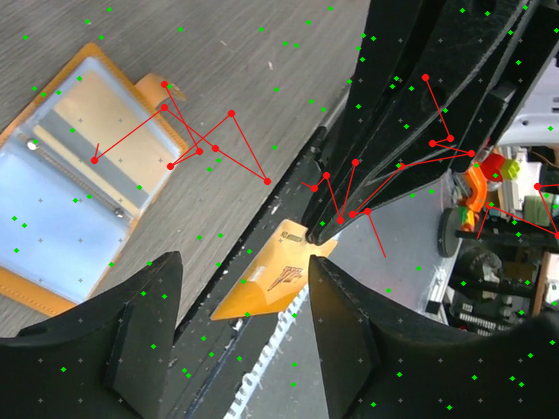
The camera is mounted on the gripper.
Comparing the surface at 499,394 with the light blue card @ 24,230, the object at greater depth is the light blue card @ 24,230.
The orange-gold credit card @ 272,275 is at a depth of 17 cm.
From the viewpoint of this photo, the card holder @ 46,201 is 22 cm away.
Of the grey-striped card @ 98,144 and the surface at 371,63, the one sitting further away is the grey-striped card @ 98,144.
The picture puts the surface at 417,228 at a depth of 73 cm.
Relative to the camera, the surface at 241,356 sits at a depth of 37 cm.
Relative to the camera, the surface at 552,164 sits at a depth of 137 cm.
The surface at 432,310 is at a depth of 79 cm.
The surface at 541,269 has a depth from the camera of 308 cm.
